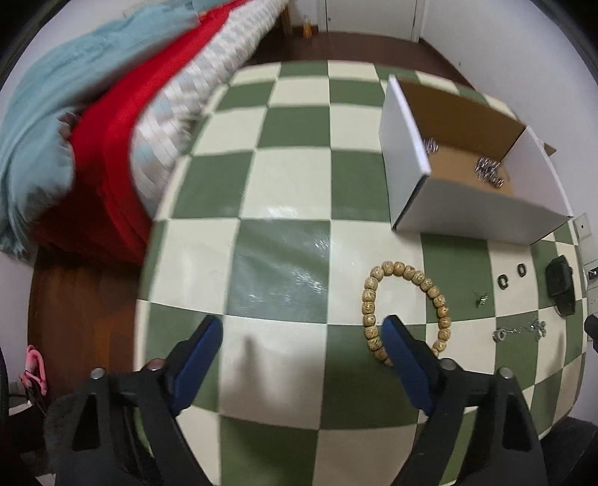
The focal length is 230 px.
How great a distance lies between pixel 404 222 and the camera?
159mm

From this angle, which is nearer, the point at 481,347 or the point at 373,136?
the point at 481,347

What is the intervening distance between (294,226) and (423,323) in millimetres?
125

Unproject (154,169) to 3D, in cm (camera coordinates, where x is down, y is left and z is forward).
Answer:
(-11.2, 19.4, 24.5)

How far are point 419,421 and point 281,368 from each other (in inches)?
4.55

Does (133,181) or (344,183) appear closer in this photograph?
(344,183)

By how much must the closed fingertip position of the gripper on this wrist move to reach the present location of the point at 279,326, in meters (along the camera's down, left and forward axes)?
(0.016, 0.015, 0.025)

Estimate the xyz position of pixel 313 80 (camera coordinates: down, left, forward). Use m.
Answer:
(-0.246, -0.017, 0.257)

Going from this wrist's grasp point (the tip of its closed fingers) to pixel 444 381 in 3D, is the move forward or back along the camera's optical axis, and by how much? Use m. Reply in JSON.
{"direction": "back", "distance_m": 0.070}

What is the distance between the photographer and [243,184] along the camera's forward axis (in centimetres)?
19.9

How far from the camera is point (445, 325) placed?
139mm

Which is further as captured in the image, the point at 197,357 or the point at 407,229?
the point at 407,229

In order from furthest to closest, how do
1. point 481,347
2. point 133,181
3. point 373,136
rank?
point 133,181 > point 373,136 > point 481,347

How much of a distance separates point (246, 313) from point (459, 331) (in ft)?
0.547

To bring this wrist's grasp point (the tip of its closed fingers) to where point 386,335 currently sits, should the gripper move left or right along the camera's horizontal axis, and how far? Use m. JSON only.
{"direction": "right", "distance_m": 0.044}

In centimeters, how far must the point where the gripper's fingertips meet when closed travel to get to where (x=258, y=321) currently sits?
4.3

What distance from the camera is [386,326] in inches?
4.21

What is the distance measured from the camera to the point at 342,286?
162mm

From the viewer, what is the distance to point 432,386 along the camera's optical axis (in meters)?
0.060

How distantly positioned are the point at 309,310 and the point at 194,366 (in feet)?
0.310

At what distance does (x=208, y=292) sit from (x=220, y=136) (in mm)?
175

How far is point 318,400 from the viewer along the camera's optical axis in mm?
136

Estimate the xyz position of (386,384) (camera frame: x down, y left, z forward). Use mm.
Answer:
(93, -61, 135)

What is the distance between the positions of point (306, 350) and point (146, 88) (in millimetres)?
435

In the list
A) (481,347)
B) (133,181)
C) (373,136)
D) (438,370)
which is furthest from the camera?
(133,181)

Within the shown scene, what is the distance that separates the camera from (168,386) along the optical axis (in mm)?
61

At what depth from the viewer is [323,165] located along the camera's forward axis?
199 mm
